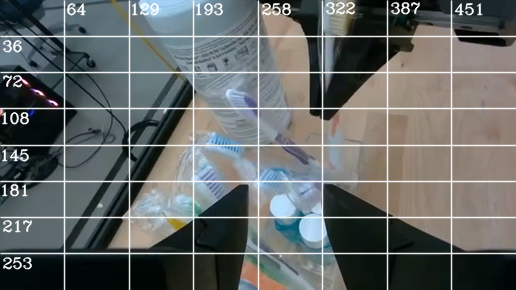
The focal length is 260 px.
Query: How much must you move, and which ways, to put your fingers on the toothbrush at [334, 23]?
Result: Right: 0.034 meters / up: 0.072 meters / forward: 0.077 meters.
